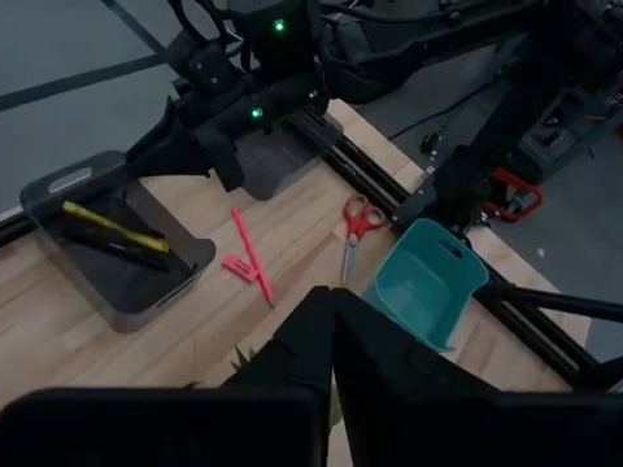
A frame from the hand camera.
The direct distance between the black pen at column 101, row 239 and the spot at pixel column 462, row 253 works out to 54.2 cm.
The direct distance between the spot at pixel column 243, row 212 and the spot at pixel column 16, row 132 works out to 132.2 cm.
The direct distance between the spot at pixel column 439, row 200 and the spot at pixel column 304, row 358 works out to 66.4 cm.
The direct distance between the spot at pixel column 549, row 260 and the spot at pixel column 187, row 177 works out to 230.5 cm.
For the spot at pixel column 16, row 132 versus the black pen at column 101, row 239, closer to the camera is the black pen at column 101, row 239.
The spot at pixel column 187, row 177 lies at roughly 64.2 cm from the camera.
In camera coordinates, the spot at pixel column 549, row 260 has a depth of 236.7 cm.
